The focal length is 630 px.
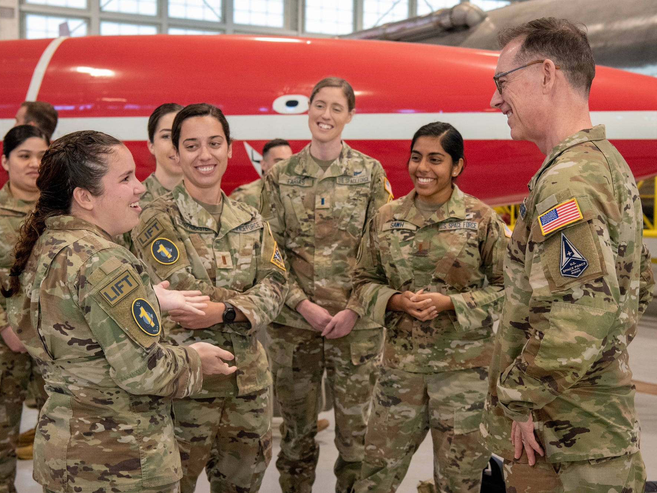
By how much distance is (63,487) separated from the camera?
1.60 metres

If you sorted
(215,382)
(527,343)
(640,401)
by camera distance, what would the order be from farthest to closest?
(640,401), (215,382), (527,343)

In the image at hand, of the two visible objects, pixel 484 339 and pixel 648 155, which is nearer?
pixel 484 339

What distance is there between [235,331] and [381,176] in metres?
1.19

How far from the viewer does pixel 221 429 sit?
2.26 m

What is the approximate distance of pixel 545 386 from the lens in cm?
145

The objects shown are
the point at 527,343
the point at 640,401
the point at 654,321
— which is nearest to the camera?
the point at 527,343

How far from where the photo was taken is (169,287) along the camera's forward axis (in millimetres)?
2259

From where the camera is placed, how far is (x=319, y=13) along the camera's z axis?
62.6 ft

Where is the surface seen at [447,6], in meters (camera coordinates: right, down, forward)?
(3.78, -7.62, 20.16)

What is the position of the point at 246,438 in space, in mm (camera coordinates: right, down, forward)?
(-291, 684, 2253)

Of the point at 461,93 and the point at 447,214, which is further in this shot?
the point at 461,93

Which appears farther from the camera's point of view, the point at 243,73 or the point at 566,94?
the point at 243,73

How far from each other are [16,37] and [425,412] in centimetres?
1602

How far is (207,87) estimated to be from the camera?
4.89 metres

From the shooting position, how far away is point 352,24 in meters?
19.5

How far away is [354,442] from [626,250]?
5.70ft

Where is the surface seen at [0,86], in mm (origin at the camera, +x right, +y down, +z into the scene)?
(-2569, -1253, 4951)

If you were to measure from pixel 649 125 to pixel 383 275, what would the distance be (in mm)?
3429

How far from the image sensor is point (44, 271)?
158 centimetres

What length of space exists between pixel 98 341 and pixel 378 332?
162 centimetres

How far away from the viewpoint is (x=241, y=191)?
3629 millimetres

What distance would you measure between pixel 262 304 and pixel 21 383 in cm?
137
